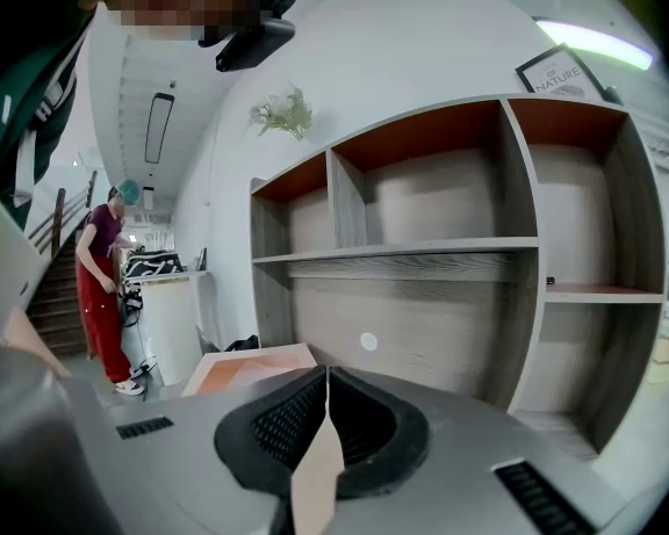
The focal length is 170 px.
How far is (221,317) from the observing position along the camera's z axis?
1113 millimetres

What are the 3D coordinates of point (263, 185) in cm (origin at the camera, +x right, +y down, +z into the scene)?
(-20.4, -24.2, 46.4)

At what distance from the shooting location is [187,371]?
2.567 ft

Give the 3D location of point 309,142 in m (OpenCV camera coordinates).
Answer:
(-0.081, -0.432, 0.533)

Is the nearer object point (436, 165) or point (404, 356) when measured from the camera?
point (436, 165)

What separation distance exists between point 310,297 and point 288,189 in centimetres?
34.1

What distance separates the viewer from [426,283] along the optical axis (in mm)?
340

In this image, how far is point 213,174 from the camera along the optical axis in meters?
1.182

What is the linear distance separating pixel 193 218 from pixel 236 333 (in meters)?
1.521

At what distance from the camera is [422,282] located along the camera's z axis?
1.133 ft

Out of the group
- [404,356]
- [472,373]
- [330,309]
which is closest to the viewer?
[472,373]

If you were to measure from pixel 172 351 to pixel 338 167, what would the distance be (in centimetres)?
123.8

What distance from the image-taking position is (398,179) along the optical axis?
0.368 meters

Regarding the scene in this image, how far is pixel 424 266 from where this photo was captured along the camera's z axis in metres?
0.336

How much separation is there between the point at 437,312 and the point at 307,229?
42.5cm

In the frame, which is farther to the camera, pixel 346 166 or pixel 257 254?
pixel 257 254

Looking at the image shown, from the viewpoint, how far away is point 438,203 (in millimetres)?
322

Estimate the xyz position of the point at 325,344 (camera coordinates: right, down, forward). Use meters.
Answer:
(-0.026, 0.235, 0.509)

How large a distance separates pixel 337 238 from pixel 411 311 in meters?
0.223

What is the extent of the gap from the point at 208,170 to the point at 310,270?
62.92 inches

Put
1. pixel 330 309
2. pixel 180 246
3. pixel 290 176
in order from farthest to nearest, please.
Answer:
pixel 180 246 > pixel 330 309 > pixel 290 176

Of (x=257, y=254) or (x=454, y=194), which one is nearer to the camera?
(x=454, y=194)

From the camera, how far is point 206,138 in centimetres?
147.9
